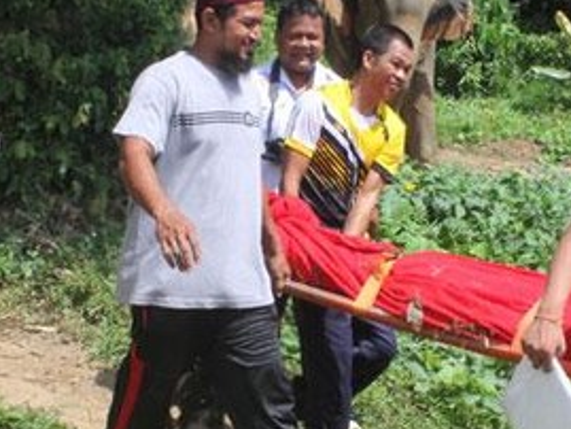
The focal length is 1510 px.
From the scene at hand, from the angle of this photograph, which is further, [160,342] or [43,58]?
[43,58]

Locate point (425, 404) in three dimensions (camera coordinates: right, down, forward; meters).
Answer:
(0.60, 0.82, 6.49)

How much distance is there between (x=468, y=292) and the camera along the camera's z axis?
491 cm

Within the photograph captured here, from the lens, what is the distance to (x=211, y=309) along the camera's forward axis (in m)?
4.63

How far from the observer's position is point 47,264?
784 centimetres

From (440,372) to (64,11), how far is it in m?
3.25

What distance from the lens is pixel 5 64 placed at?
26.9ft

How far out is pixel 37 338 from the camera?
722 centimetres

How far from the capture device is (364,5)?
33.2ft

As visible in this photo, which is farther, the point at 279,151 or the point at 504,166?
the point at 504,166

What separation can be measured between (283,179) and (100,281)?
2.49 meters

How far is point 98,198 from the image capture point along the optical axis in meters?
8.36

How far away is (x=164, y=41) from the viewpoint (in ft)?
28.3

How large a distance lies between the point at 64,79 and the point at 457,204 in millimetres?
2310

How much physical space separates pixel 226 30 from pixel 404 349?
2.71 metres

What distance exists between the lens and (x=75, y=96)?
824cm

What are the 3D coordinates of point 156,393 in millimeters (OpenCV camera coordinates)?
(-408, 567, 4795)

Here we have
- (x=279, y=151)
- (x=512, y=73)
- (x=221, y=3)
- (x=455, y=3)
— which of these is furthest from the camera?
(x=512, y=73)

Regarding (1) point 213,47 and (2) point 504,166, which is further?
(2) point 504,166

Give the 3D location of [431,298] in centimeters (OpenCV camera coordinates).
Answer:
(48, 27, 491)

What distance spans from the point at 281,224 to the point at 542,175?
625cm

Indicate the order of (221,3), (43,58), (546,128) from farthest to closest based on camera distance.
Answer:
(546,128), (43,58), (221,3)

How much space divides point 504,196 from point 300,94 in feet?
11.9
